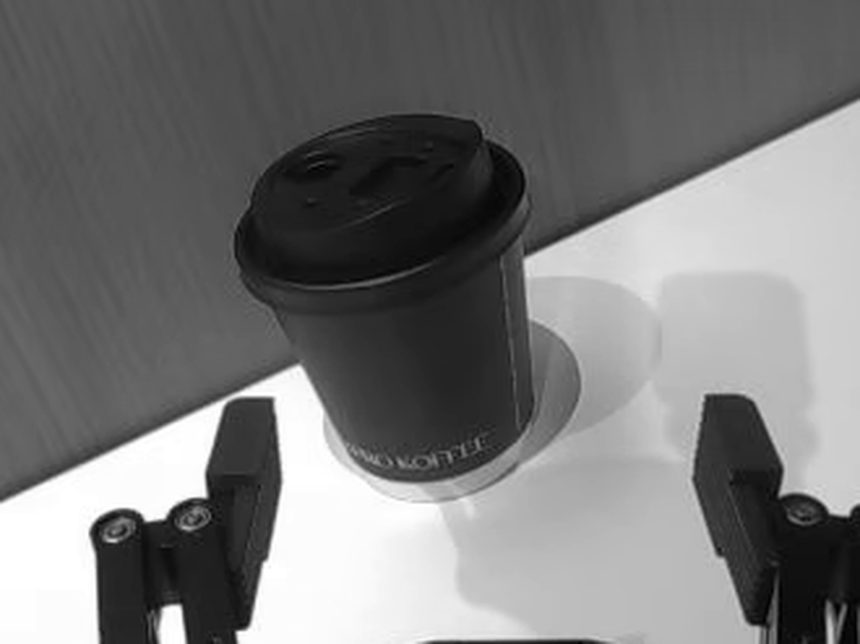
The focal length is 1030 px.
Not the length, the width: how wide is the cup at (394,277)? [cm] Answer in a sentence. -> The real-world width of the cup at (394,277) is close to 7.1 cm.
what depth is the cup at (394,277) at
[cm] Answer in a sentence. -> From the viewpoint of this photo, the cup at (394,277) is 27.3 cm away.
